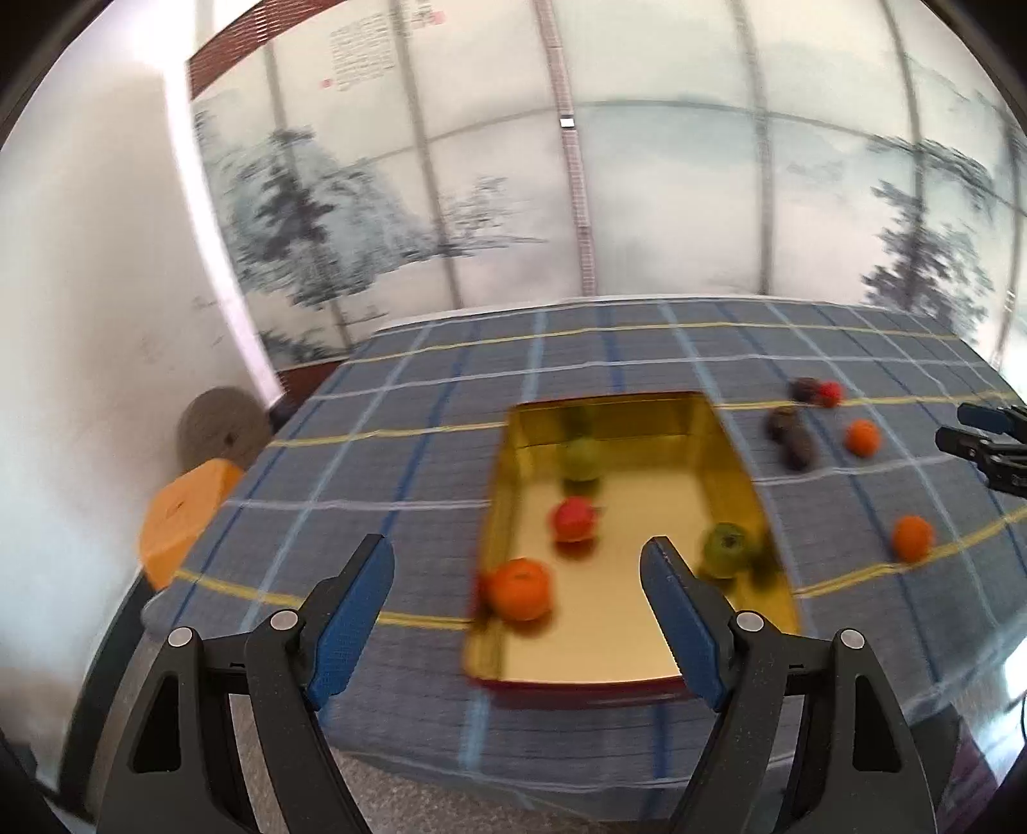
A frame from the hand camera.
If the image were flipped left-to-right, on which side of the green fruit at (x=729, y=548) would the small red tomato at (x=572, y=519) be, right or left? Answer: right
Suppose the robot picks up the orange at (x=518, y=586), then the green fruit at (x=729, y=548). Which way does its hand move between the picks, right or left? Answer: right
